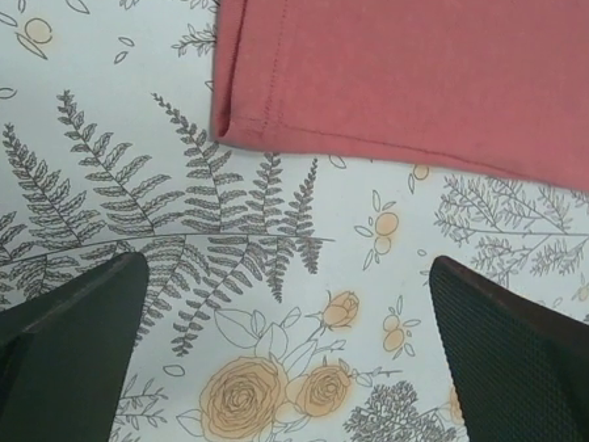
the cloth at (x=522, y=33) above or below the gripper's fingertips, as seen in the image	above
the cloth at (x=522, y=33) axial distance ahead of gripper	14.1 cm
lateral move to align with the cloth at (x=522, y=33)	right 11.3 cm
